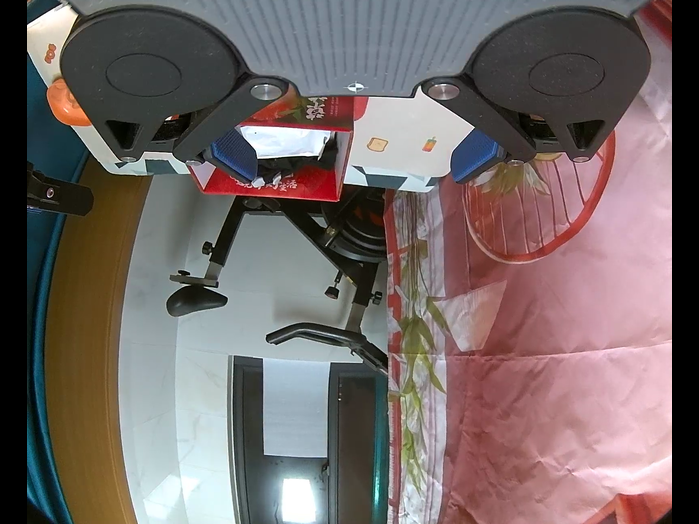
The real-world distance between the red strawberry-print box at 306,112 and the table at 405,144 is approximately 283 millimetres.
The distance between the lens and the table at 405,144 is 635 millimetres.
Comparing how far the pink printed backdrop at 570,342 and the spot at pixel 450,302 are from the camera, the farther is the spot at pixel 450,302.
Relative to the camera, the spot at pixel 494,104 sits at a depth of 65 millimetres.
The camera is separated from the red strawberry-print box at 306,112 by 423 millimetres.
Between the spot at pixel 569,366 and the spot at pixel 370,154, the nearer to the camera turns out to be the spot at pixel 569,366.
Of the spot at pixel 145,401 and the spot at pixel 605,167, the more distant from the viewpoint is the spot at pixel 145,401.
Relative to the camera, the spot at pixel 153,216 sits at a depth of 922 millimetres.
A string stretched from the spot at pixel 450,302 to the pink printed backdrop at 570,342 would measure 353 millimetres.
